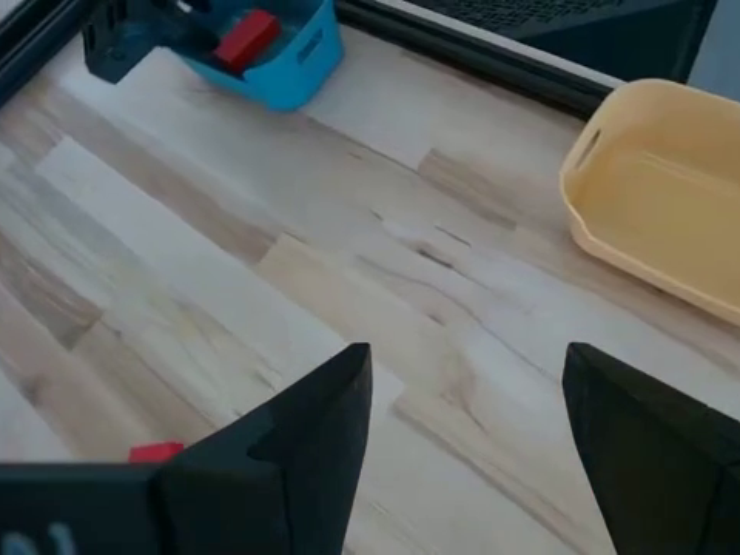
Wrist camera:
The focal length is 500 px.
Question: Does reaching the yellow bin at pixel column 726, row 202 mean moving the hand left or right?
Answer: right

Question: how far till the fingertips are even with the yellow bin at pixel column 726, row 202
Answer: 21.3 cm

